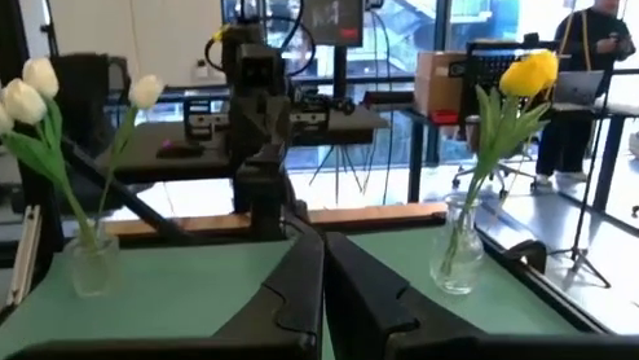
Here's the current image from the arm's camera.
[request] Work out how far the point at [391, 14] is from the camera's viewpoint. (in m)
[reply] about 3.465 m
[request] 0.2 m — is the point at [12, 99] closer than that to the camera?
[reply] no
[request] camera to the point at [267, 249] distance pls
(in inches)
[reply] about 27.8 in
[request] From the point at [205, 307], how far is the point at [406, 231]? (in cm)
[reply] about 38.5 cm
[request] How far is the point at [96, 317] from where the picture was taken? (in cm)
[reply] about 53.6 cm
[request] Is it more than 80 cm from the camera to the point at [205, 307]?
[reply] no
